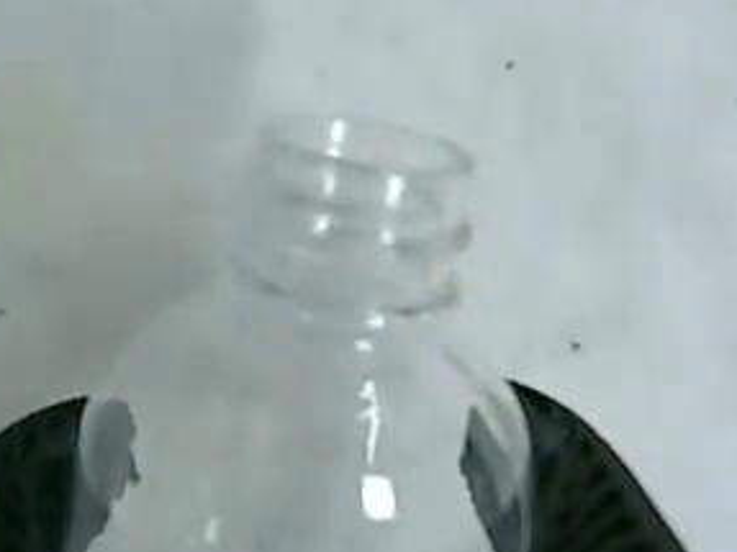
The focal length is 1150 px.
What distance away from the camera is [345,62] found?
138mm

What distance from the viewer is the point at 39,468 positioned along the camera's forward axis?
0.388 ft

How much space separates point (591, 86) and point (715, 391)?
42 millimetres

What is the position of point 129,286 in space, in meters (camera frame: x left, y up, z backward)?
(0.029, -0.001, -0.138)

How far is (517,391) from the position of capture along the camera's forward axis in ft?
0.43

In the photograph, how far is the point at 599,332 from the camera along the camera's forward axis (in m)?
0.15

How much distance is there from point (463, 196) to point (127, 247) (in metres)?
0.04

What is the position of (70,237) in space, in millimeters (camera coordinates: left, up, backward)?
(35, 5, -136)

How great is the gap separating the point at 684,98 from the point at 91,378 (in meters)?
0.08

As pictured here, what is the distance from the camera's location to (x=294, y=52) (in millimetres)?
137

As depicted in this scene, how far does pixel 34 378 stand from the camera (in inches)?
5.42

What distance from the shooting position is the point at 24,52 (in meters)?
0.13

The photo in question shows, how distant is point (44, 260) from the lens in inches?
5.35

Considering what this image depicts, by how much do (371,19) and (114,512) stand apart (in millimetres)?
64

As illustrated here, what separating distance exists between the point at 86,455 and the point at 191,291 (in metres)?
0.03

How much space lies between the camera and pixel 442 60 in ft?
0.46

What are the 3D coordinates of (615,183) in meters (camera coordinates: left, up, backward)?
(-0.030, 0.011, -0.145)
